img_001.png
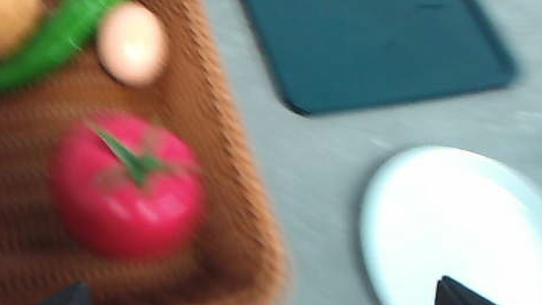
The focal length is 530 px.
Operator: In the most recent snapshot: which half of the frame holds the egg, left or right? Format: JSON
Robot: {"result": "left"}
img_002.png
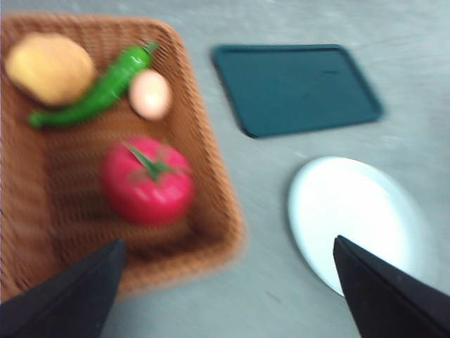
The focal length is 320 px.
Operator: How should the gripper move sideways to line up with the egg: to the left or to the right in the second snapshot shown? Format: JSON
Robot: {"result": "left"}
